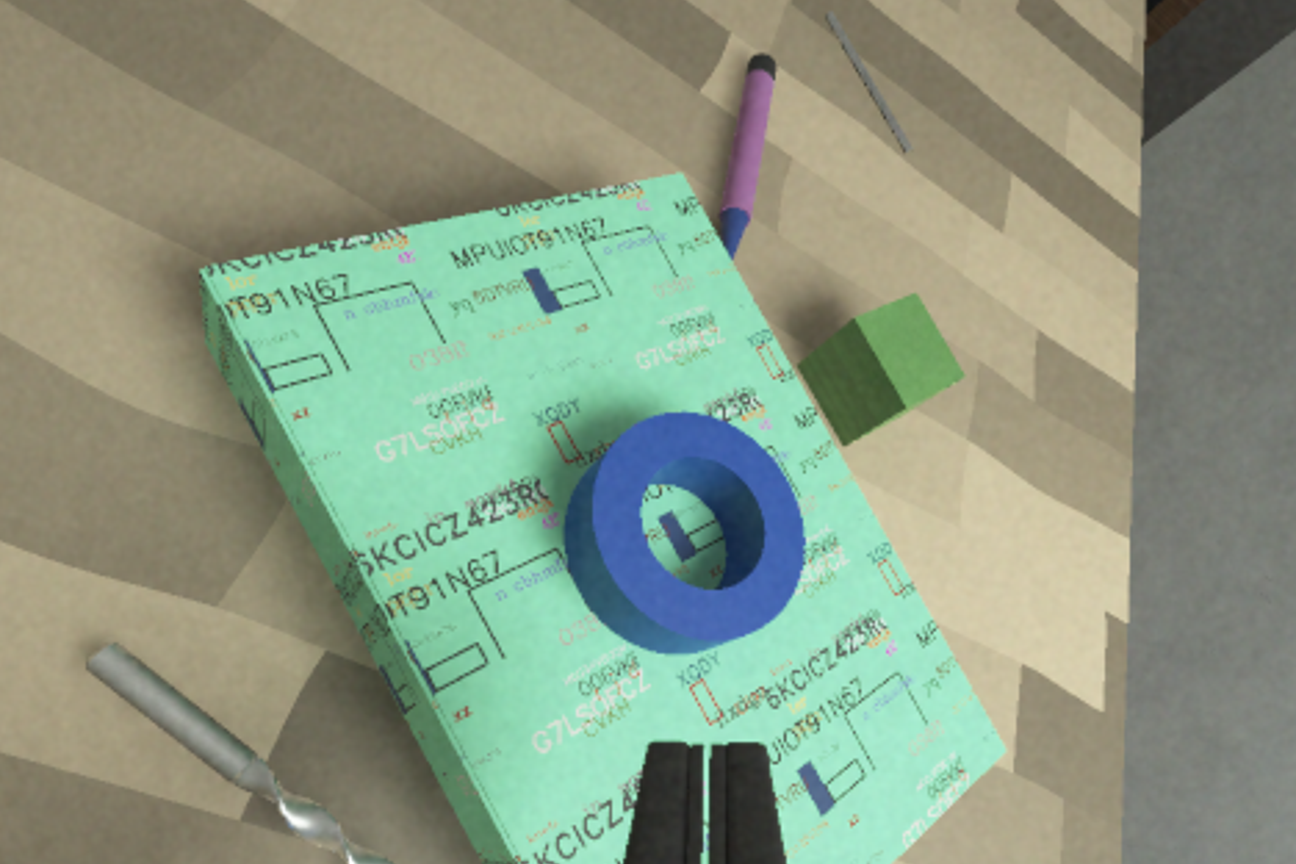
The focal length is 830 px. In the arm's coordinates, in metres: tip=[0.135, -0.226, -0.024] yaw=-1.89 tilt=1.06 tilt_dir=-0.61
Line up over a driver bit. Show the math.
Driver bit: pixel (868, 81)
Where the gripper would land, going straight down: (573, 798)
Error right in the picture: about 0.119 m
Error up in the picture: about 0.296 m
Picture right, in the arm's axes = (cos(yaw), sin(yaw)) = (cos(-1.89), sin(-1.89)) = (-0.314, -0.949)
Picture up, in the arm's axes = (-sin(yaw), cos(yaw)) = (0.949, -0.314)
Move = error right * picture right + error up * picture up = 0.119 * (-0.314, -0.949) + 0.296 * (0.949, -0.314) = (0.244, -0.206) m
New position = tip + move = (0.135, -0.226) + (0.244, -0.206) = (0.379, -0.432) m
Distance to move = sqrt(0.244^2 + (-0.206)^2) = 0.319 m
Already lined up (within 0.02 m)? 0.319 >= 0.02, so no
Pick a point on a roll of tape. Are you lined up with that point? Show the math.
Roll of tape: pixel (732, 499)
Where the gripper would land, going straight down: (573, 798)
Error right in the picture: about 0.031 m
Error up in the picture: about 0.071 m
Picture right, in the arm's axes = (cos(yaw), sin(yaw)) = (cos(-1.89), sin(-1.89)) = (-0.314, -0.949)
Picture up, in the arm's axes = (-sin(yaw), cos(yaw)) = (0.949, -0.314)
Move = error right * picture right + error up * picture up = 0.031 * (-0.314, -0.949) + 0.071 * (0.949, -0.314) = (0.058, -0.052) m
New position = tip + move = (0.135, -0.226) + (0.058, -0.052) = (0.193, -0.278) m
Distance to move = sqrt(0.058^2 + (-0.052)^2) = 0.078 m
Lined up (within 0.02 m)? 0.078 >= 0.02, so no
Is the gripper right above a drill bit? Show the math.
Drill bit: pixel (242, 765)
Where the gripper would land, going straight down: (573, 798)
Error right in the picture: about -0.064 m
Error up in the picture: about 0.005 m
Picture right, in the arm's axes = (cos(yaw), sin(yaw)) = (cos(-1.89), sin(-1.89)) = (-0.314, -0.949)
Picture up, in the arm's axes = (-sin(yaw), cos(yaw)) = (0.949, -0.314)
Move = error right * picture right + error up * picture up = -0.064 * (-0.314, -0.949) + 0.005 * (0.949, -0.314) = (0.025, 0.059) m
New position = tip + move = (0.135, -0.226) + (0.025, 0.059) = (0.160, -0.167) m
Distance to move = sqrt(0.025^2 + 0.059^2) = 0.064 m
Lined up (within 0.02 m)? 0.064 >= 0.02, so no
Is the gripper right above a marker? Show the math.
Marker: pixel (746, 150)
Where the gripper would land, going straight down: (573, 798)
Error right in the picture: about 0.054 m
Error up in the picture: about 0.220 m
Picture right, in the arm's axes = (cos(yaw), sin(yaw)) = (cos(-1.89), sin(-1.89)) = (-0.314, -0.949)
Picture up, in the arm's axes = (-sin(yaw), cos(yaw)) = (0.949, -0.314)
Move = error right * picture right + error up * picture up = 0.054 * (-0.314, -0.949) + 0.220 * (0.949, -0.314) = (0.192, -0.120) m
New position = tip + move = (0.135, -0.226) + (0.192, -0.120) = (0.327, -0.346) m
Distance to move = sqrt(0.192^2 + (-0.120)^2) = 0.226 m
Lined up (within 0.02 m)? 0.226 >= 0.02, so no
